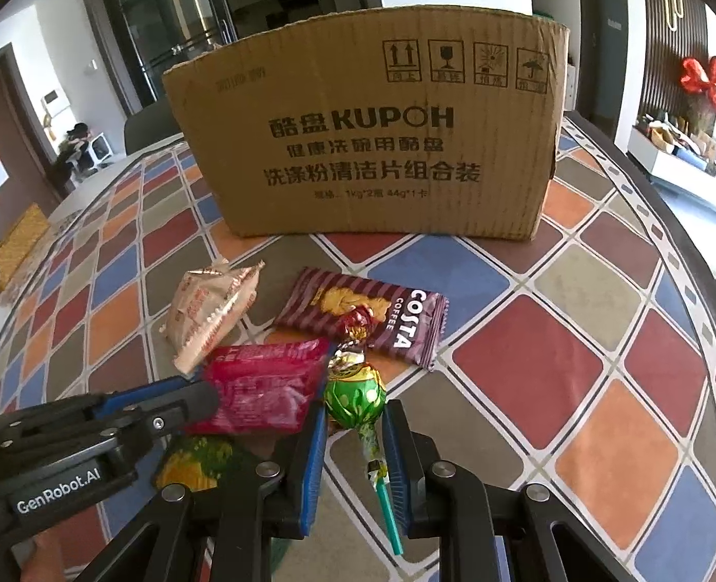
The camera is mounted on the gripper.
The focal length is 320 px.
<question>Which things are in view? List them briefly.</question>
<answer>Lollipop, wrapped snacks, cardboard box, gripper</answer>
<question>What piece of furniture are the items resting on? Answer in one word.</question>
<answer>Table</answer>
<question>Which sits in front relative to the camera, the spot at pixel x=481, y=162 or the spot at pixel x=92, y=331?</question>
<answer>The spot at pixel x=481, y=162</answer>
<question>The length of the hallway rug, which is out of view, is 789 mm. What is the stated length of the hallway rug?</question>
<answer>789 mm</answer>
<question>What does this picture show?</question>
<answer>A black robotic gripper is at a lollipop in a green wrapper, with other wrapped snacks and a cardboard box on a colorful tile-patterned table.</answer>
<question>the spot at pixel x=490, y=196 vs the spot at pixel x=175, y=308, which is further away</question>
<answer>The spot at pixel x=490, y=196</answer>
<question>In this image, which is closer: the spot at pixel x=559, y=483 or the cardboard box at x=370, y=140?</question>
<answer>The spot at pixel x=559, y=483</answer>
